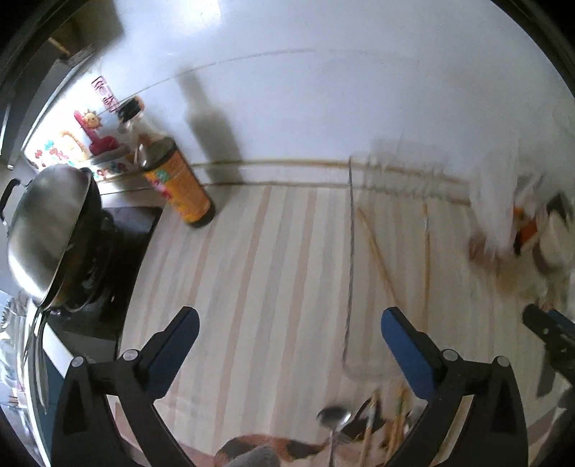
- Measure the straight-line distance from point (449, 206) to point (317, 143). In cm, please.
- around 25.9 centimeters
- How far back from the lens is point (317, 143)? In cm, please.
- around 30.3 centimeters
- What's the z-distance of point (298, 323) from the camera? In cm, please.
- around 26.7 centimeters
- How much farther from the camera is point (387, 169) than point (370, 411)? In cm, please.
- around 11.2 centimeters
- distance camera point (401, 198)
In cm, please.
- around 33.1 centimeters
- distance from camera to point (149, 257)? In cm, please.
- around 34.0 centimeters
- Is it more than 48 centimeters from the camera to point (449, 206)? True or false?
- false
